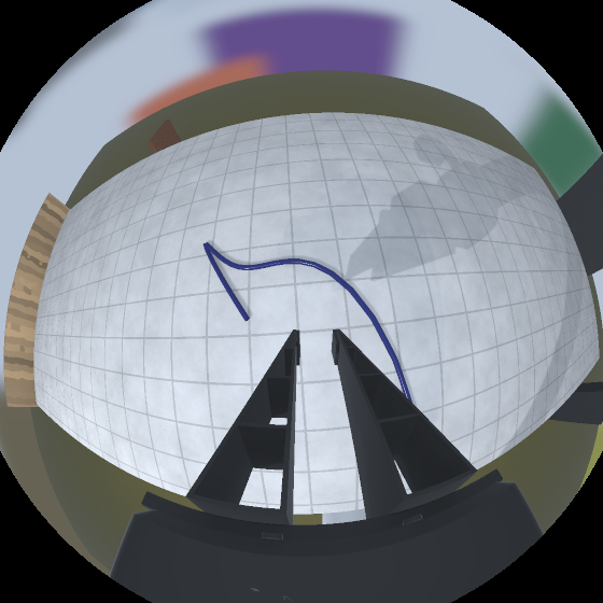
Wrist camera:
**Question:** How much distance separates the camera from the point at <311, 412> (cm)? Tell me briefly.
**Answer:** Somewhere near 20.2 centimetres.

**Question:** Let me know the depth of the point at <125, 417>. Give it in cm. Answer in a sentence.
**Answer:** It's roughly 20.6 centimetres from the lens.

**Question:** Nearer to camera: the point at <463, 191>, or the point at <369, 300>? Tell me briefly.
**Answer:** Should be the point at <369, 300>.

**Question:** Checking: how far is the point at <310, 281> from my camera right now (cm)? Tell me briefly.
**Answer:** Roughly 24.0 centimetres.

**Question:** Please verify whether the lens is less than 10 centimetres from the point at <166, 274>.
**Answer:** no

